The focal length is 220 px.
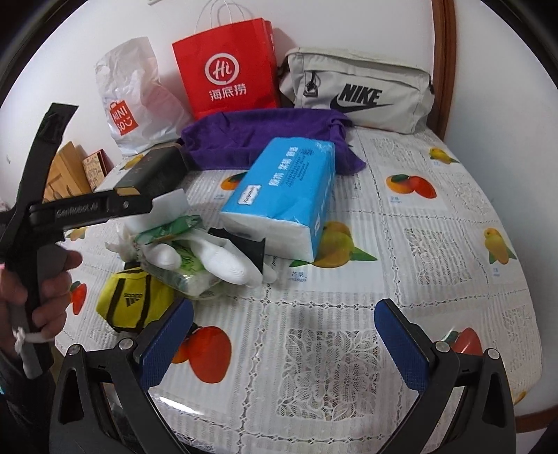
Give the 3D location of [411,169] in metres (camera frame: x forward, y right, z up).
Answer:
(0.301, 0.214, 0.113)

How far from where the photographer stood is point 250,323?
0.584 feet

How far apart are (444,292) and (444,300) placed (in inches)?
0.40

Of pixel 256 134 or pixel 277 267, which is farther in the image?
pixel 256 134

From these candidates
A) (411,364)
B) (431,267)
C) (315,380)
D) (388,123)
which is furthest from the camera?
(388,123)

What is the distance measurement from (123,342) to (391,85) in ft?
1.80

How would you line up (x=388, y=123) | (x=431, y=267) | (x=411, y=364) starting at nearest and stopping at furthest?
(x=411, y=364)
(x=431, y=267)
(x=388, y=123)

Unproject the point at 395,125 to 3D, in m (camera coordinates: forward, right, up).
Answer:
(0.390, 0.254, 0.254)

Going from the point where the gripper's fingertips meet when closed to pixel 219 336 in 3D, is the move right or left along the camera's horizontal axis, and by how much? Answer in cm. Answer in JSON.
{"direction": "left", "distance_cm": 5.9}

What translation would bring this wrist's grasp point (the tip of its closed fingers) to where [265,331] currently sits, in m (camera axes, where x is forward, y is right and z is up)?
(0.043, -0.016, -0.044)

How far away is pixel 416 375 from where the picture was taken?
0.06m

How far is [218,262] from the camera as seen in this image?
15.5 centimetres

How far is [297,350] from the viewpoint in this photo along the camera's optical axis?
0.16 meters

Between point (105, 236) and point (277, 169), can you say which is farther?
point (105, 236)

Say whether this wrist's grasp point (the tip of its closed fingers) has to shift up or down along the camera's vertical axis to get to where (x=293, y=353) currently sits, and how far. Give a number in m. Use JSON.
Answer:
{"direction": "down", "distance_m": 0.058}

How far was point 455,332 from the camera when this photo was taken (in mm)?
140

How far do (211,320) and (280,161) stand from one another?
18.0 cm

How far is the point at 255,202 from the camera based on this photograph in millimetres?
192

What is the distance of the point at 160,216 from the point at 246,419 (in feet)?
0.73

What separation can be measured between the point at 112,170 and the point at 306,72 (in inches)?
23.12

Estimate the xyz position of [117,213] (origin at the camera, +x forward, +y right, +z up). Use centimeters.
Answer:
(12.9, -12.9, 1.9)

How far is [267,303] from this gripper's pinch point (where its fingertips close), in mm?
66

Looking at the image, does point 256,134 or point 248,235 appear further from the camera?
point 256,134

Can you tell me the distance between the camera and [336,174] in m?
0.30

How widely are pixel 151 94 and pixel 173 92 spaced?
127 millimetres

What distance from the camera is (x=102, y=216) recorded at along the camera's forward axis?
0.12m

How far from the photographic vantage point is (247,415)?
0.12 metres
